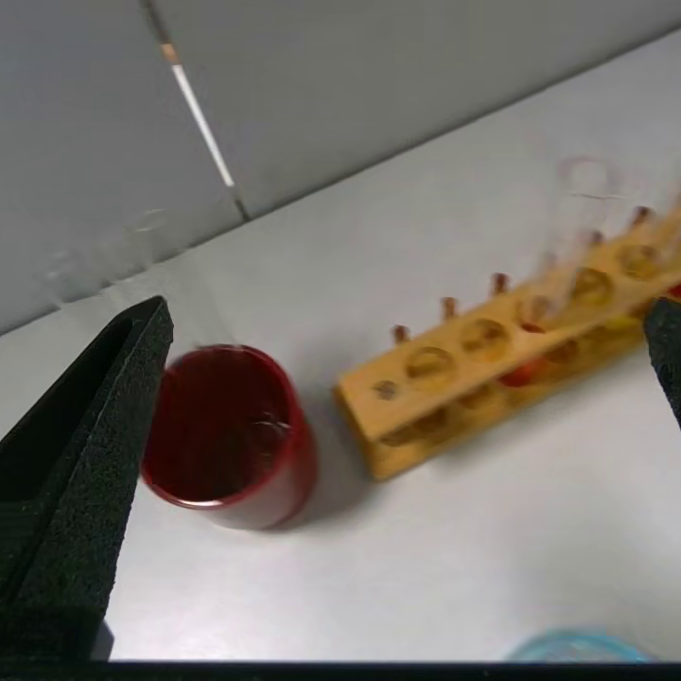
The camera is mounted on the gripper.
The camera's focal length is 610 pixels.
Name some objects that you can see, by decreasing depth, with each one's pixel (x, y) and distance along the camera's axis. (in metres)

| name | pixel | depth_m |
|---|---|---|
| clear glass test tube | [587, 189] | 0.431 |
| clear glass test tube | [114, 256] | 0.431 |
| clear glass test tube | [147, 233] | 0.427 |
| clear glass test tube | [66, 276] | 0.426 |
| red cup | [231, 442] | 0.359 |
| clear glass test tube | [209, 354] | 0.306 |
| light blue round lid | [556, 646] | 0.300 |

